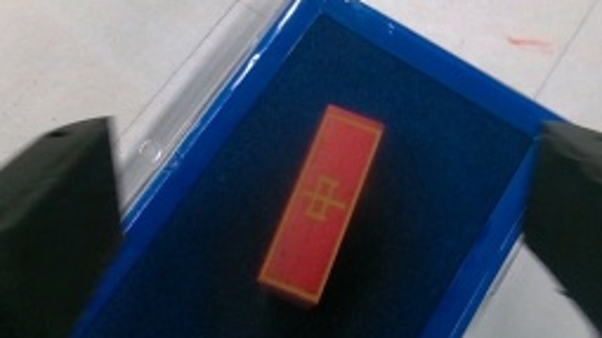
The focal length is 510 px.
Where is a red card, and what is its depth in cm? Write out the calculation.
Position in the image: (303, 249)
Edge pixels: (286, 296), (355, 115)
Size in pixels = √((355 − 286)² + (296 − 115)²) = 194 px
True size ≈ 3.3 cm
Distance from the camera = focal length × true size / size in pixels = 510 × 3.3 / 194 = 8.7 cm
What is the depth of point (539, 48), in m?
0.154
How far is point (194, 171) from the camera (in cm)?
12.9
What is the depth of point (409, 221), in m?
0.127
